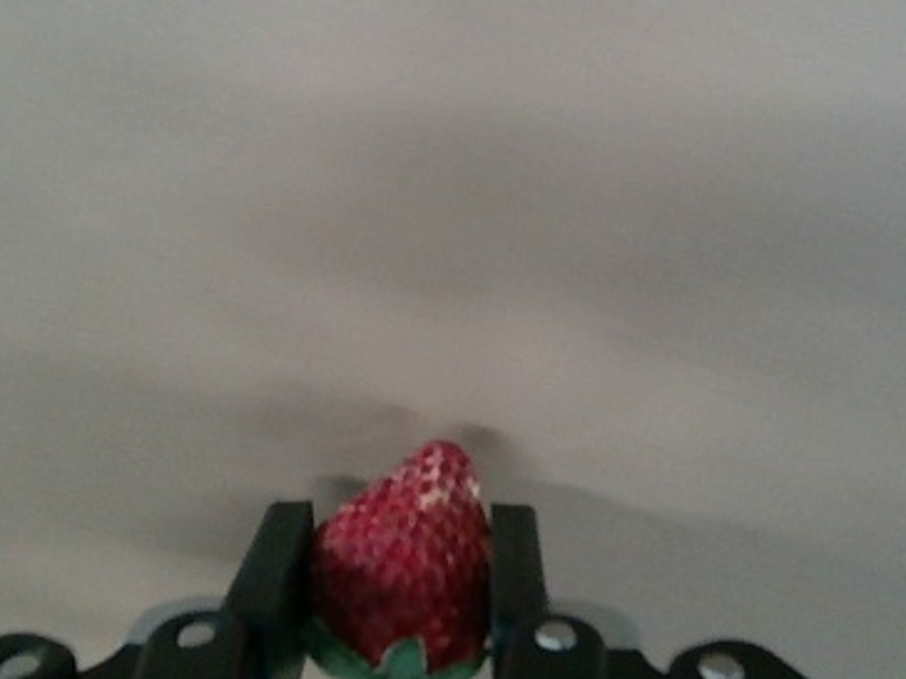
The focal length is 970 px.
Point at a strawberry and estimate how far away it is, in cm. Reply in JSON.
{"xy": [406, 573], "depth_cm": 13.8}
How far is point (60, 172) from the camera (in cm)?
15.7
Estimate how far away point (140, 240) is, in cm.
15.9
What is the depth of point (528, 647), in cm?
11.5
